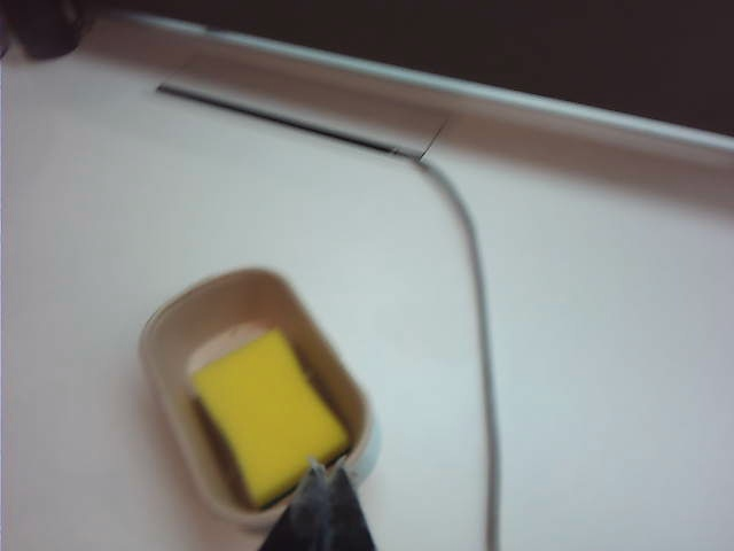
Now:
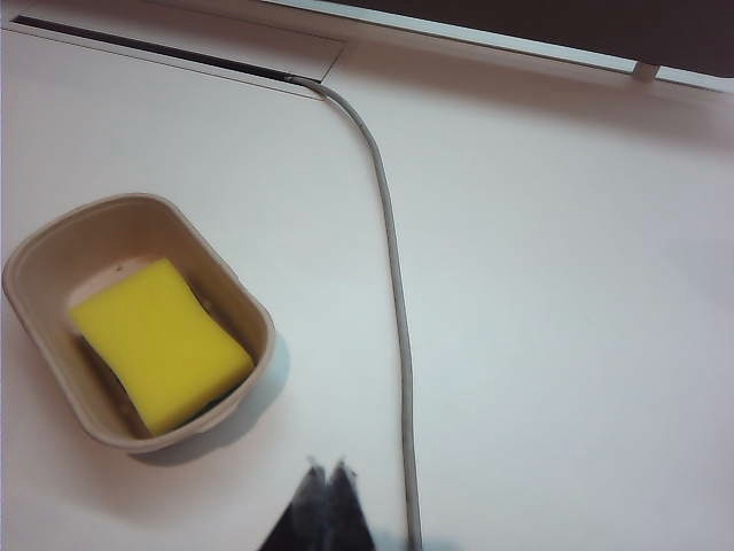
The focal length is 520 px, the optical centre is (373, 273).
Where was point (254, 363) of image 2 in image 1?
[351, 439]
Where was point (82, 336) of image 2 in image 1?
[198, 399]
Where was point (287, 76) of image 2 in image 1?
[391, 150]
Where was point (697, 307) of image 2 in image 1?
out of view
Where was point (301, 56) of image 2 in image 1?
[405, 130]
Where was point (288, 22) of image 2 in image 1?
[395, 96]
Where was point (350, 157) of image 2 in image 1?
[448, 233]
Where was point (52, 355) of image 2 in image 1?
[177, 417]
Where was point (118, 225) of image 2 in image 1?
[238, 294]
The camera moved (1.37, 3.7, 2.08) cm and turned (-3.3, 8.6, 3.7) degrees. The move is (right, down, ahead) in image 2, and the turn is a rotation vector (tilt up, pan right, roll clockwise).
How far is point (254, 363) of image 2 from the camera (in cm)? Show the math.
Match in image 1: (351, 439)
Lens distortion: small
Without the rotation = (351, 439) rotated by (3.3, -8.6, -3.7) degrees = (283, 413)
Shift in y = 413 - 363 = 50 px
Pixels from centre = 413 - 273 = 140 px
Depth = (focal length × move down - pixels from centre × move ahead) / shift = (520 × 3.7 - 140 × 2.08) / 50 = (1924 - 291.2) / 50 = 1632.8 / 50 = 32.7 cm
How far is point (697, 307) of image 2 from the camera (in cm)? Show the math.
Match in image 1: out of view, so can't triangulate
Depth by eye ≈ 38.4 cm
